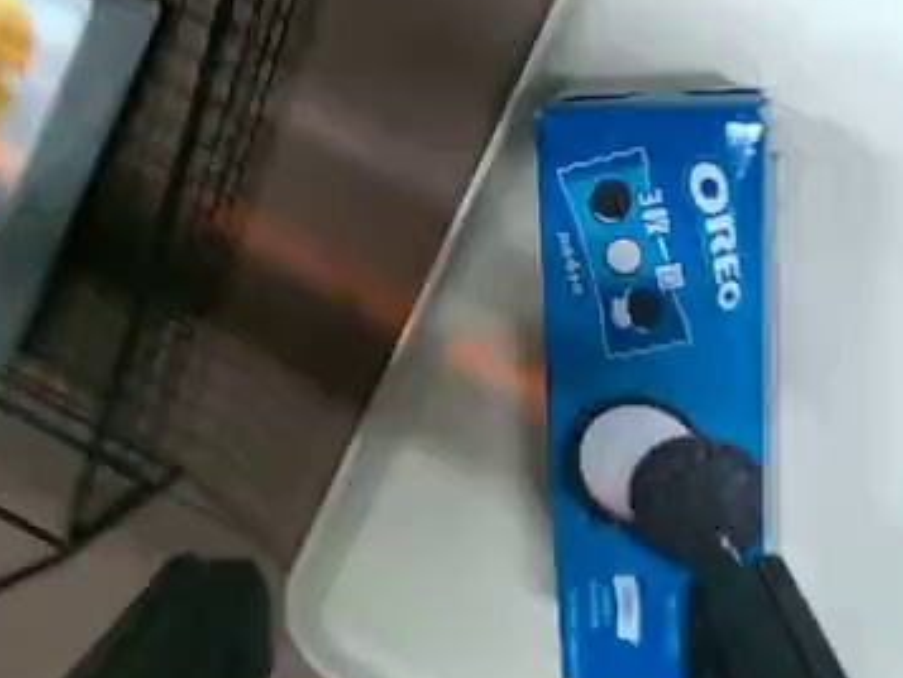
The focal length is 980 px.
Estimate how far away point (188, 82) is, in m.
0.337
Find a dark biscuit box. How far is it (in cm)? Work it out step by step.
Position in the image: (653, 201)
Edges: (547, 399), (765, 392)
Apparent size = √((765 − 547)² + (399 − 392)²) = 218 px
Actual size ≈ 5.9 cm
Depth = focal length × actual size / apparent size = 980 × 5.9 / 218 = 26.5 cm
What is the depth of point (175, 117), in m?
0.341
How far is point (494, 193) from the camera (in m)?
0.321
